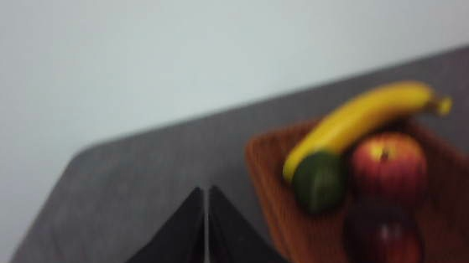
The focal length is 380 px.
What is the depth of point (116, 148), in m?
0.74
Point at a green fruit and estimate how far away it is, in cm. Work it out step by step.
Position in the image: (319, 182)
Edge pixels: (311, 154), (329, 208)
Span in the image = sqrt((329 - 311)**2 + (208 - 154)**2) = 57 px
Real span ~ 5.9 cm
Depth = focal length * real span / span in the image = 380 * 5.9 / 57 = 39.3 cm
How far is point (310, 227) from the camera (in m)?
0.39
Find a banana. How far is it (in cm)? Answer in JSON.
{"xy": [383, 104], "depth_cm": 43.0}
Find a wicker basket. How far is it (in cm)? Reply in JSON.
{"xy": [310, 240], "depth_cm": 37.7}
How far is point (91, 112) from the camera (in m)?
0.75
